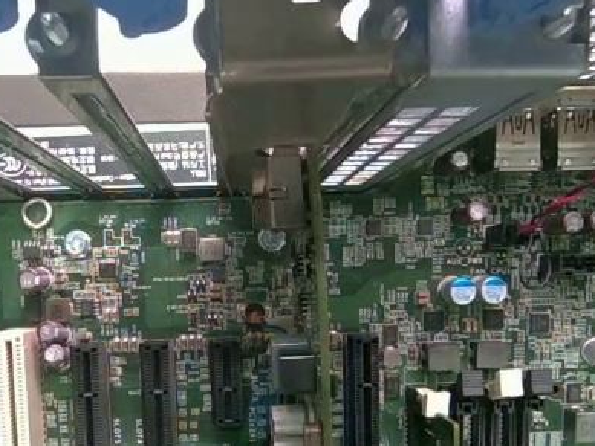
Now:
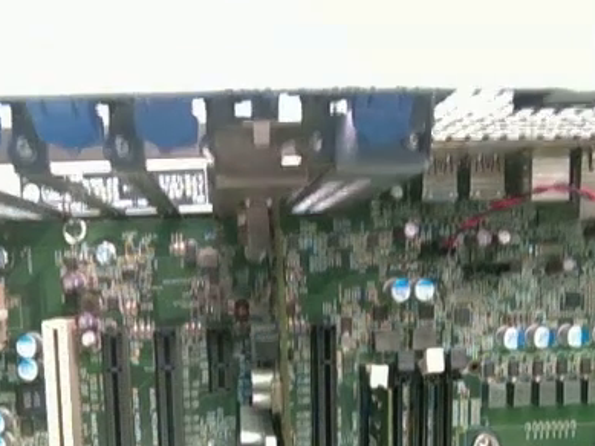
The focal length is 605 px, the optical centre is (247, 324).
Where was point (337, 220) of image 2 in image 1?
[378, 200]
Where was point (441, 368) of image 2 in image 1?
[518, 393]
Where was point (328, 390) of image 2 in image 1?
[367, 420]
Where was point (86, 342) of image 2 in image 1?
[51, 359]
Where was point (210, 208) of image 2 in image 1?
[214, 182]
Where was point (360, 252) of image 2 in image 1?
[407, 242]
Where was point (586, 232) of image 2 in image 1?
out of view
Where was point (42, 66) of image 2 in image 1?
out of view
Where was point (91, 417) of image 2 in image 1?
out of view
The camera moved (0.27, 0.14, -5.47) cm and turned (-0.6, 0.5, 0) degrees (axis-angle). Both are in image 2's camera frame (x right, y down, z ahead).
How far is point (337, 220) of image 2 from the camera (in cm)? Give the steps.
Match in image 1: (378, 200)
Lens distortion: small
With the camera's turn undone = (378, 200) rotated by (0.6, -0.5, 0) degrees = (373, 194)
Parallax in x = 373 − 337 = 36 px
Pixels from centre = 373 − 247 = 126 px
Depth = (focal length × move right − pixels from centre × move ahead) ÷ parallax = (605 × 0.27 − 126 × (-5.47)) ÷ 36 = (163.35 − (-689.22)) ÷ 36 = 852.57 ÷ 36 = 23.7 cm
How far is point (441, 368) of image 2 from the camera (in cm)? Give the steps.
Match in image 1: (518, 393)
Lens distortion: small
With the camera's turn undone = (518, 393) rotated by (0.6, -0.5, 0) degrees = (511, 386)
Parallax in x = 511 − 441 = 70 px
Pixels from centre = 511 − 247 = 264 px
Depth = (focal length × move right − pixels from centre × move ahead) ÷ parallax = (605 × 0.27 − 264 × (-5.47)) ÷ 70 = (163.35 − (-1444.08)) ÷ 70 = 1607.43 ÷ 70 = 23.0 cm
